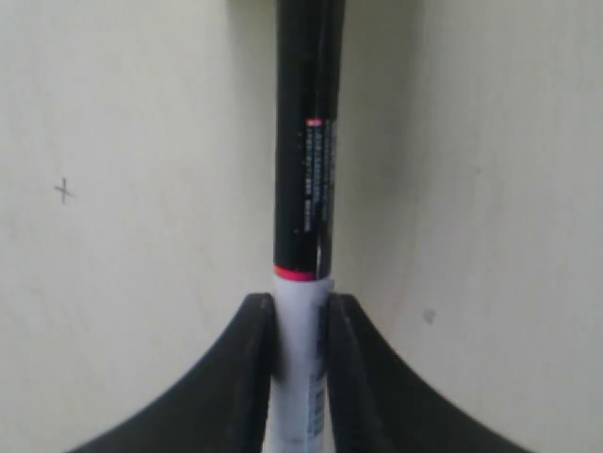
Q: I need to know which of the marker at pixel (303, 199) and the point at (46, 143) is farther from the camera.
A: The point at (46, 143)
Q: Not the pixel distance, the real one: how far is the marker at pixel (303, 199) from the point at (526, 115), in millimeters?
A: 69 mm
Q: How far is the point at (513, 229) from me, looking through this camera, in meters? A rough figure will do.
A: 0.13 m
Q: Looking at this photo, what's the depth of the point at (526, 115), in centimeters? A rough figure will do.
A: 12 cm
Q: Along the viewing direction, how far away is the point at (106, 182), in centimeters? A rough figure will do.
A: 17 cm
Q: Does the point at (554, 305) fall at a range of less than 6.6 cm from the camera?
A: No
